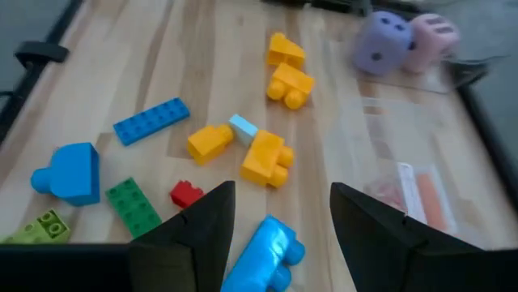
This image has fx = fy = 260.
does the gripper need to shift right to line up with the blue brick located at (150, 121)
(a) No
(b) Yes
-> a
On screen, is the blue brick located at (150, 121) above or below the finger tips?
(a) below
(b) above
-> b
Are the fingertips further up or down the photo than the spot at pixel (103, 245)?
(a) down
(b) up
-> b
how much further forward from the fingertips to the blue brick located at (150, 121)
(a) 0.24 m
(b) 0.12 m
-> a
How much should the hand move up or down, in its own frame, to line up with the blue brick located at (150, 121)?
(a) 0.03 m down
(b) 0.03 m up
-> a
